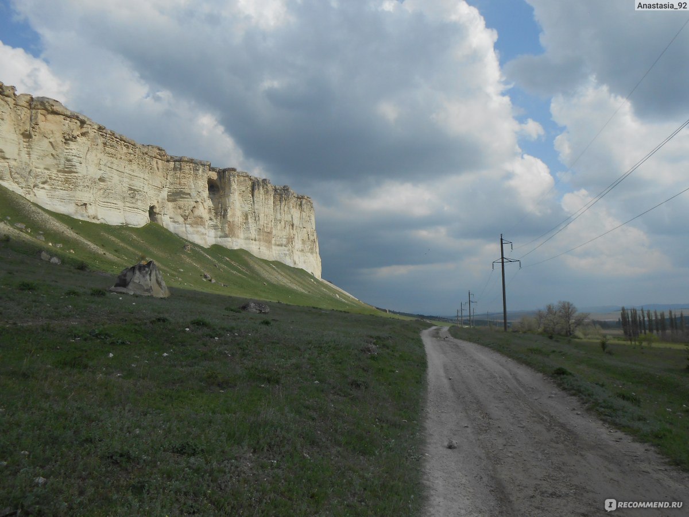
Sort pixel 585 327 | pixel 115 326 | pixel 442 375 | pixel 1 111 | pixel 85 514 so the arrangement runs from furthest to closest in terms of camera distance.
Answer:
1. pixel 585 327
2. pixel 1 111
3. pixel 442 375
4. pixel 115 326
5. pixel 85 514

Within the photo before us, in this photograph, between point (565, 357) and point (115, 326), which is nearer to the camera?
point (115, 326)

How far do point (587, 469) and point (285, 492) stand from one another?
7.25 metres

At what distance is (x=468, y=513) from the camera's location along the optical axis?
708 centimetres

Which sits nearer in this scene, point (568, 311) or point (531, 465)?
point (531, 465)

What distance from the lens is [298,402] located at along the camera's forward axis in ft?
36.0

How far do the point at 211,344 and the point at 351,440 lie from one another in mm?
8750

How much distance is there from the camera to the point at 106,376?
1030cm

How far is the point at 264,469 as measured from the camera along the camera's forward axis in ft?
23.7

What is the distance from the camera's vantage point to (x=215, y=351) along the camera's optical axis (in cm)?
1490

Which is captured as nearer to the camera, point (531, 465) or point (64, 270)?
point (531, 465)

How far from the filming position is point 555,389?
1634 centimetres

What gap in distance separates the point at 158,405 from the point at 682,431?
1487 centimetres

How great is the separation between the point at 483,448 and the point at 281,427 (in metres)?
5.69

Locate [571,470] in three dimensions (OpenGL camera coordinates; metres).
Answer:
(5.40, -5.05, -8.75)

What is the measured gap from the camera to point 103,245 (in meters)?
60.7

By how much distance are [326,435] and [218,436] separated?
2864mm

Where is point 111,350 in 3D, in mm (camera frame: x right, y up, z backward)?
(-8208, -3221, -12930)

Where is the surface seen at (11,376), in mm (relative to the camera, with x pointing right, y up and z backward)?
(-8166, -2891, -9008)

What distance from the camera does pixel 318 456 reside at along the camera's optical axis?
8227 mm

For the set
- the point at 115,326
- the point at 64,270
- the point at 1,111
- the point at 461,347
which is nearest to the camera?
the point at 115,326

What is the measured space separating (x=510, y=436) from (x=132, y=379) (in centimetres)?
1124

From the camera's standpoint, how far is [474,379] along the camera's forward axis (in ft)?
62.2
